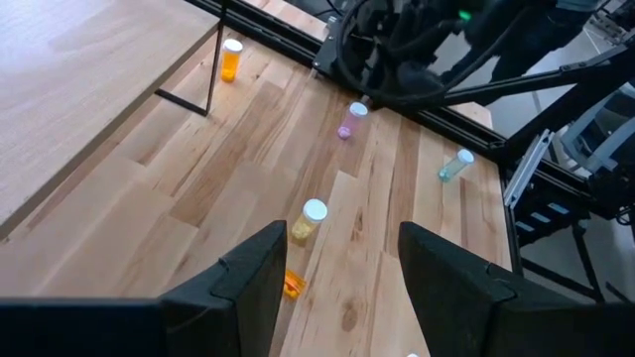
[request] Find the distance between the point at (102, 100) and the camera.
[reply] It's roughly 9.4 in from the lens.
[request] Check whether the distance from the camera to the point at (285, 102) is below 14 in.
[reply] No.
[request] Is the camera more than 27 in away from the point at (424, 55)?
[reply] No.
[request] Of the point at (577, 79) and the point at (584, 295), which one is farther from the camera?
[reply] I'd go with the point at (584, 295).
